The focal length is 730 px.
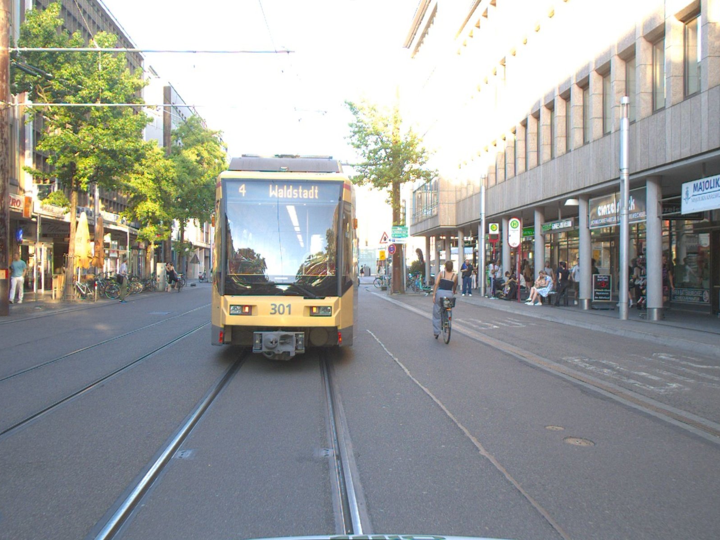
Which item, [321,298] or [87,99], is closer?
[321,298]

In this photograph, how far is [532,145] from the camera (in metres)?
30.4

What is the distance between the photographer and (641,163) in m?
20.3

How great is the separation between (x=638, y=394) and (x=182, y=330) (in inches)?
468

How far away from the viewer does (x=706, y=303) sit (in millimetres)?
23547

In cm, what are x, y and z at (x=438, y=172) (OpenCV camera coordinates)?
(465, -549, 4284)

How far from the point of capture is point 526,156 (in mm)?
32149

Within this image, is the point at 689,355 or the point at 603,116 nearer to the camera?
the point at 689,355

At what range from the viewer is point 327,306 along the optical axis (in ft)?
35.1

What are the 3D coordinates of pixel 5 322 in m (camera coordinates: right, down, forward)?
(-9.63, 1.36, 19.59)

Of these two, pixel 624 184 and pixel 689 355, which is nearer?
pixel 689 355

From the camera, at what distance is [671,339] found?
14.8 metres

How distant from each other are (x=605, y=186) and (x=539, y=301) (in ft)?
21.9

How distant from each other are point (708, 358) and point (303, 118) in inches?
513

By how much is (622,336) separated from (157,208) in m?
30.3

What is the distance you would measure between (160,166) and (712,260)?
29969mm

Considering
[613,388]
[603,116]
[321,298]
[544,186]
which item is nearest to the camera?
[613,388]

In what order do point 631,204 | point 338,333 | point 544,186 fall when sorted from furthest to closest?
point 544,186, point 631,204, point 338,333

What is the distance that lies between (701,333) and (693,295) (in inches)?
367

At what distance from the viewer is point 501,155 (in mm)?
35499

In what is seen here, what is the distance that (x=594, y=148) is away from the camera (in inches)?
929

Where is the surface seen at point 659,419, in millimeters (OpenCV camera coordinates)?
(3273, 1555, 8001)

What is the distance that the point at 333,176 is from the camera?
11.4m
